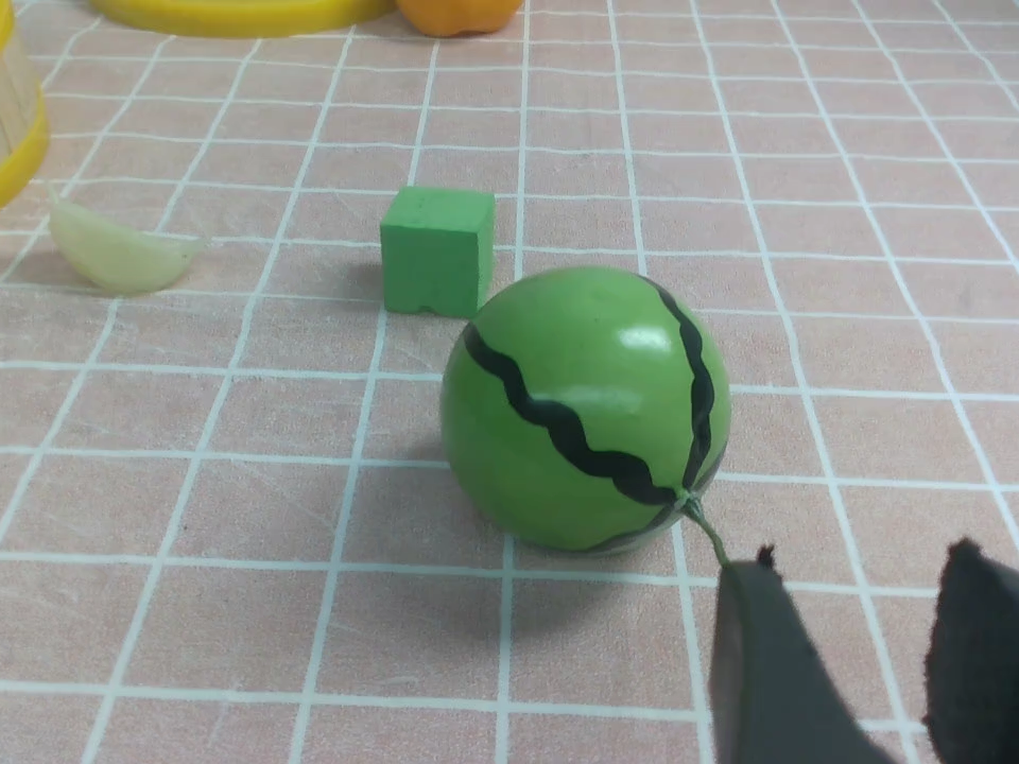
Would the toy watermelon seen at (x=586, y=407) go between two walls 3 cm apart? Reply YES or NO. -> NO.
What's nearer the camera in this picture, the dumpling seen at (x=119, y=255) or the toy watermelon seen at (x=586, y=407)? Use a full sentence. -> Between the toy watermelon seen at (x=586, y=407) and the dumpling seen at (x=119, y=255), the nearer to the camera turns out to be the toy watermelon.
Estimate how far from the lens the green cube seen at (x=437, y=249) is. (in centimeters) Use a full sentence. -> From the look of it, the green cube seen at (x=437, y=249) is 33.0 cm from the camera.
